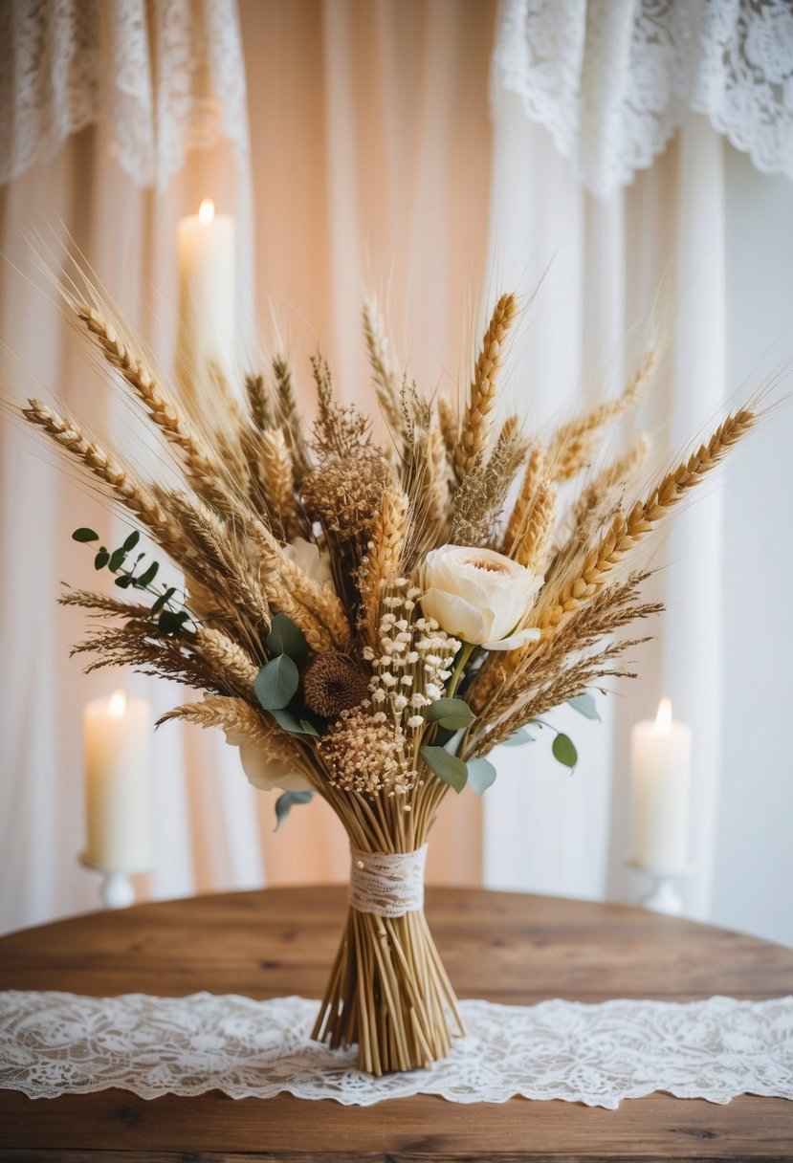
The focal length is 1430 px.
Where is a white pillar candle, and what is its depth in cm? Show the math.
Position in the image: (207, 291)
Opposite edges: (205, 375), (207, 198)
Size in pixels = √((207 − 205)² + (375 − 198)²) = 177 px
True size ≈ 14.3 cm
Depth = focal length × true size ÷ size in pixels = 1430 × 14.3 ÷ 177 = 115.5 cm
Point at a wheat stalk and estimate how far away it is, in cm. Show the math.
Position in the image: (483, 387)
Opposite edges: (459, 478), (508, 295)
Size in pixels = √((508 − 459)² + (478 − 295)²) = 189 px
True size ≈ 10.9 cm
Depth = focal length × true size ÷ size in pixels = 1430 × 10.9 ÷ 189 = 82.5 cm
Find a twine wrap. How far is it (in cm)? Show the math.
Position in the image: (387, 882)
Opposite edges: (350, 883), (424, 881)
Size in pixels = √((424 − 350)² + (883 − 881)²) = 74 px
True size ≈ 4.5 cm
Depth = focal length × true size ÷ size in pixels = 1430 × 4.5 ÷ 74 = 87.0 cm
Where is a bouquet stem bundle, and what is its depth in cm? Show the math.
Position in the image: (371, 604)
Opposite edges: (313, 361), (458, 1035)
Size in pixels = √((458 − 313)² + (1035 − 361)²) = 689 px
True size ≈ 40.1 cm
Depth = focal length × true size ÷ size in pixels = 1430 × 40.1 ÷ 689 = 83.2 cm
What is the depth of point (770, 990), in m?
1.001
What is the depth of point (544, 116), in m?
1.323
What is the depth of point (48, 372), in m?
1.483
